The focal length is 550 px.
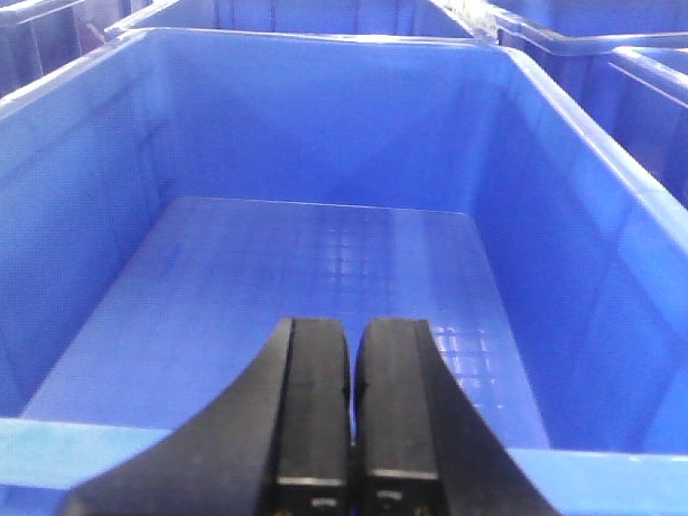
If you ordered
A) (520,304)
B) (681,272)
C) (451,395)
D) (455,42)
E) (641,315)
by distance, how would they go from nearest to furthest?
(451,395), (681,272), (641,315), (520,304), (455,42)

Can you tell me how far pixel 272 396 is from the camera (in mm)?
89

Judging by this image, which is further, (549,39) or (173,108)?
(549,39)

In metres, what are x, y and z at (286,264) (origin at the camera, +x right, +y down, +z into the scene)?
(-0.048, 0.005, 0.455)

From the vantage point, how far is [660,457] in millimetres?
134

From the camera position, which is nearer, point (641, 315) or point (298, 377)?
point (298, 377)

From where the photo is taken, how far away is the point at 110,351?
36.0 cm

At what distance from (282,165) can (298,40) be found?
0.113m

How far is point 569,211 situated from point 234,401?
0.262 m

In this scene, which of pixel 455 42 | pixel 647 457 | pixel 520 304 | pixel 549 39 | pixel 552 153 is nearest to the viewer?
pixel 647 457

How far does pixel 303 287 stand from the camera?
43.0 cm

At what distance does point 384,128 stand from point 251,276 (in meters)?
0.181

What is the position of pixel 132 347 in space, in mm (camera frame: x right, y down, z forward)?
(-138, 58, 364)

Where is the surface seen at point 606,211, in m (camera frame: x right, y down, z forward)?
(0.123, -0.022, 0.263)

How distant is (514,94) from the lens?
0.417 meters

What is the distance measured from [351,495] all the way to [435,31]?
0.701 meters

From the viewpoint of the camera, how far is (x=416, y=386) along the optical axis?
97mm

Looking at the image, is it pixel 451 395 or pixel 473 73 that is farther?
pixel 473 73

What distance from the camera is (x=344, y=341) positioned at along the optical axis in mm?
110

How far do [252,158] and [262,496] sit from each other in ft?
1.558

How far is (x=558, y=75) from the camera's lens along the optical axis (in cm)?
57.5

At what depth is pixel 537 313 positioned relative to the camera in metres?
0.351

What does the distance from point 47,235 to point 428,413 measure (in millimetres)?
304
